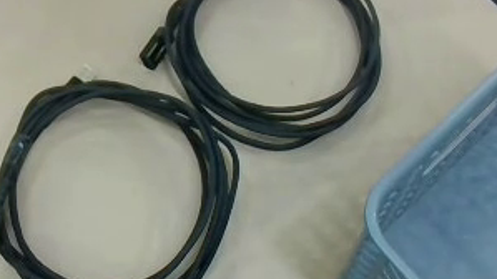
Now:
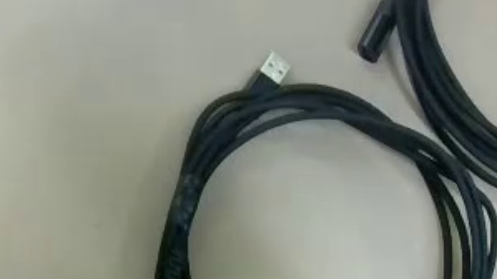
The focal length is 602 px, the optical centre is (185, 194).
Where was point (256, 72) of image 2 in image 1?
[72, 77]
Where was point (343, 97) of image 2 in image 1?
[131, 89]
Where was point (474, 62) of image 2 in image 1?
[229, 64]
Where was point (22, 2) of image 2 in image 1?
out of view
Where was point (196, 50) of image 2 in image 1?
[36, 68]
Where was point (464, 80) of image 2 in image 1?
[221, 76]
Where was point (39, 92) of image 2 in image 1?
out of view
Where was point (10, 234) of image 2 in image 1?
out of view
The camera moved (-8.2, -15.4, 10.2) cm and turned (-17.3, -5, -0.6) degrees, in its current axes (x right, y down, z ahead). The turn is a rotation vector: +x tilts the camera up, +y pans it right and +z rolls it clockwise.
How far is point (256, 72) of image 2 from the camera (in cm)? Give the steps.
Same point in image 1: (72, 77)
Lens distortion: small
Without the rotation = (72, 77) rotated by (17.3, 5, 0.6) degrees = (119, -128)
Parallax in y = -128 - 72 = -200 px
Pixels from centre = -128 - 194 = -322 px
Depth = (focal length · move down - pixels from centre · move ahead) / parallax = (602 · (-15.4) - (-322) · 10.2) / (-200) = (-9270.8 - (-3284.4)) / (-200) = -5986.4 / (-200) = 29.9 cm
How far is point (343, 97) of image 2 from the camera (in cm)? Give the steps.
Same point in image 1: (131, 89)
Lens distortion: small
Without the rotation = (131, 89) rotated by (17.3, 5, 0.6) degrees = (183, -115)
Parallax in y = -115 - 97 = -212 px
Pixels from centre = -115 - 194 = -309 px
Depth = (focal length · move down - pixels from centre · move ahead) / parallax = (602 · (-15.4) - (-309) · 10.2) / (-212) = (-9270.8 - (-3151.8)) / (-212) = -6119 / (-212) = 28.9 cm
